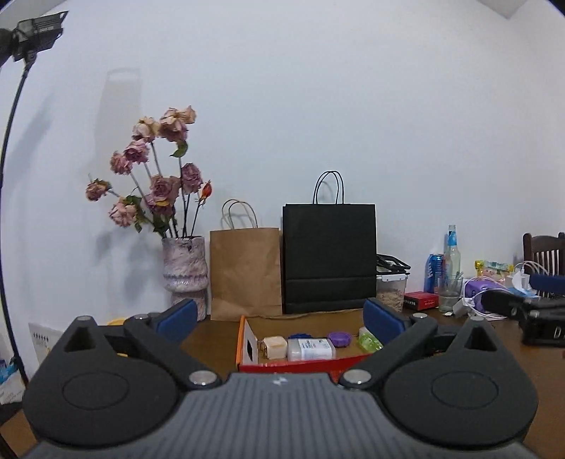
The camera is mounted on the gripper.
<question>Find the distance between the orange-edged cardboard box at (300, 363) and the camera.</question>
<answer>~339mm</answer>
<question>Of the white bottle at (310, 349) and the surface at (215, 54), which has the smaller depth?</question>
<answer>the white bottle at (310, 349)</answer>
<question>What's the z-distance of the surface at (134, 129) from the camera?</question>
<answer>~555mm</answer>
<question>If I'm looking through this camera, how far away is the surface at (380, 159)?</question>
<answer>~804mm</answer>
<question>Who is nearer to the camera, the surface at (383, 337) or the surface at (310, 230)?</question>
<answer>the surface at (383, 337)</answer>
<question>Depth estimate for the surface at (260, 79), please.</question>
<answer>~784mm</answer>
